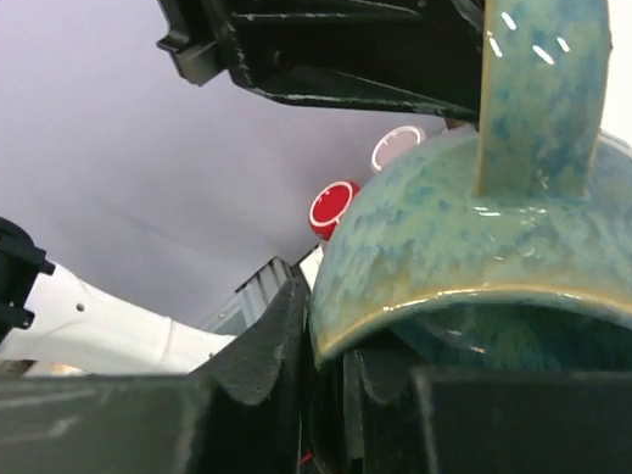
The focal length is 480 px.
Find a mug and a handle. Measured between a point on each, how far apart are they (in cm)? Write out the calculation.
Mug: at (523, 246), depth: about 8.3 cm
Handle: at (547, 37), depth: about 7.7 cm
Difference in the image plane: about 3.4 cm
Depth difference = 8.3 - 7.7 = 0.6 cm
Distance = sqrt(difference in the image plane^2 + depth difference^2) = sqrt(3.4^2 + 0.6^2) = 3.5 cm
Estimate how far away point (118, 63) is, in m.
0.54
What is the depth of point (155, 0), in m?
0.51
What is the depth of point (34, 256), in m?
0.36
